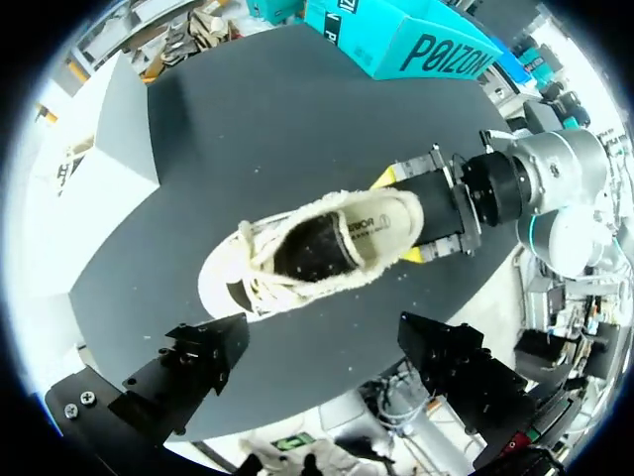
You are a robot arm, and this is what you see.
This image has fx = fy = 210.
Who's closer to the camera, point (x=325, y=318) or point (x=290, y=247)?

point (x=290, y=247)

Please compute the straight-line distance between point (x=447, y=320) and point (x=290, y=247). (in m) Just the number.

0.275

What is the depth value of point (x=168, y=145)? (in m) Just the number.

0.224

Estimate the camera's range to point (x=412, y=93). (in m) Just the number.

0.300

